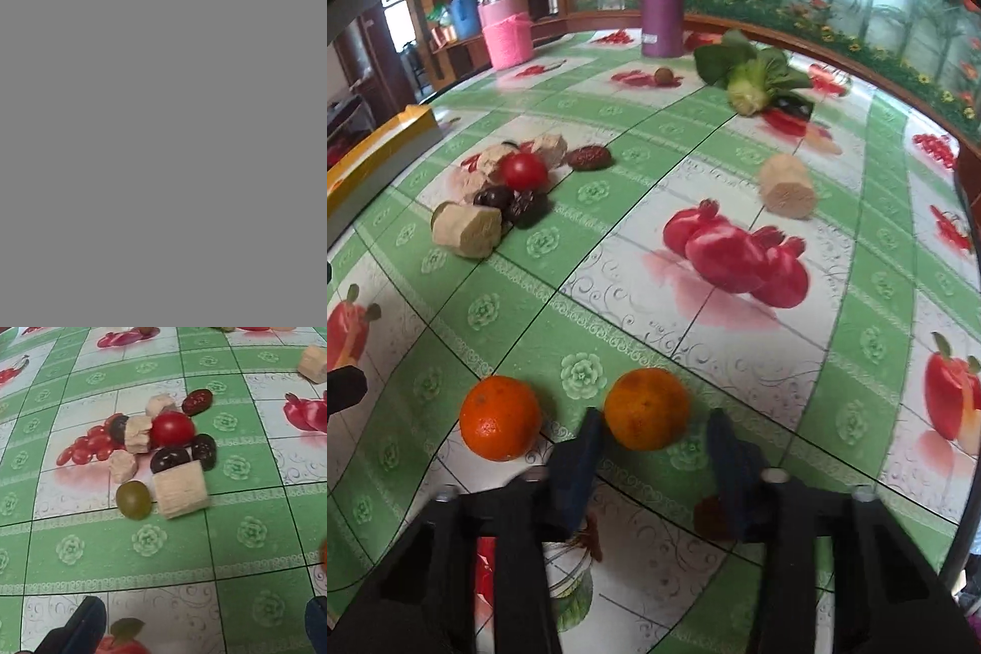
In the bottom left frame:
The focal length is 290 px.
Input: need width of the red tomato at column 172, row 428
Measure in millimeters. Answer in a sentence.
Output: A gripper closing on the red tomato at column 172, row 428 needs an opening of about 32 millimetres.
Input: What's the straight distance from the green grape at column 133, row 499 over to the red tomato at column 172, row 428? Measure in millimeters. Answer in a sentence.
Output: The real-world distance between the green grape at column 133, row 499 and the red tomato at column 172, row 428 is approximately 60 millimetres.
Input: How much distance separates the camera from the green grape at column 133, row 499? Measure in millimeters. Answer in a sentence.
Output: The green grape at column 133, row 499 sits 179 millimetres from the camera.
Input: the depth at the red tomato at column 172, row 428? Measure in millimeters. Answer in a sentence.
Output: The red tomato at column 172, row 428 lies at roughly 198 millimetres from the camera.
